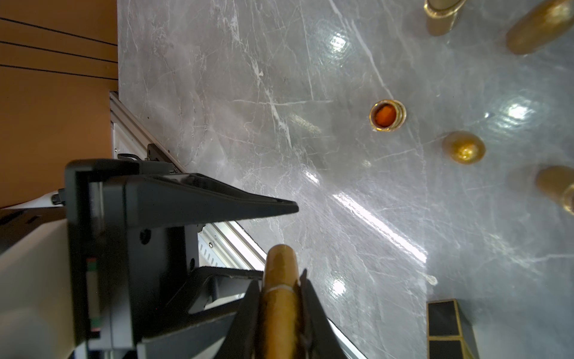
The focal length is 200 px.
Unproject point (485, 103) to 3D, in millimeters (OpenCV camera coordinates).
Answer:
(136, -44, 133)

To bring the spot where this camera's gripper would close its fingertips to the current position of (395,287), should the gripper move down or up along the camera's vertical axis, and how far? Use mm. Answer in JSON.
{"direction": "down", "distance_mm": 48}

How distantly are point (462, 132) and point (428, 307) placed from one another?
13.7cm

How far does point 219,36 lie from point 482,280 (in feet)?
1.138

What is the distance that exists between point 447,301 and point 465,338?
0.032 metres

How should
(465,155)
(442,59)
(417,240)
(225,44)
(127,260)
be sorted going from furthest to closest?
(225,44), (417,240), (442,59), (465,155), (127,260)

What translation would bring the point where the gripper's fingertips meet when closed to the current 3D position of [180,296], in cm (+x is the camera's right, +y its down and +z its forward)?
(-5.9, 1.5, 2.3)

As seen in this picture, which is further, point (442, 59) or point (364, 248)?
point (364, 248)

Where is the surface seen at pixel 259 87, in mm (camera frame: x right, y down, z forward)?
(-26, -95, 235)

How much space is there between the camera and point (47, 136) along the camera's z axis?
447 millimetres

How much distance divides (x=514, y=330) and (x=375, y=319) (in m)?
0.101

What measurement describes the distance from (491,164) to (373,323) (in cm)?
17.5

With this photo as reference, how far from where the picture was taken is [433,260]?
168mm

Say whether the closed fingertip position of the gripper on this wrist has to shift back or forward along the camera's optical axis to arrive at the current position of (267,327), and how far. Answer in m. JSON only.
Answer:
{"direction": "back", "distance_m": 0.026}

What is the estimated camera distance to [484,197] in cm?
14.2

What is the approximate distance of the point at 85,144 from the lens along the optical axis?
0.509 meters

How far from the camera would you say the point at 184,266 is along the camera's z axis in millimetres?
132

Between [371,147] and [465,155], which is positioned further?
[371,147]

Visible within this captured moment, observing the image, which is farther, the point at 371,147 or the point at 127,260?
the point at 371,147

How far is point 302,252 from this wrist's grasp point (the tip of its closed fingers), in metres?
0.158

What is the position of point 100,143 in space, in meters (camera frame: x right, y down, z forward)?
(-0.480, -0.078, 0.533)

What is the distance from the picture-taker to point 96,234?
0.089 metres

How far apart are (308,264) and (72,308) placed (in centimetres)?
20.7

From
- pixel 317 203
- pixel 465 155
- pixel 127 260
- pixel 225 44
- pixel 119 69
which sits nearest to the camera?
pixel 127 260

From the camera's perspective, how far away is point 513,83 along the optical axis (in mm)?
124

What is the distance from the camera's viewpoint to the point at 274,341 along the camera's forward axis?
0.213 feet

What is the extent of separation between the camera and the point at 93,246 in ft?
0.285
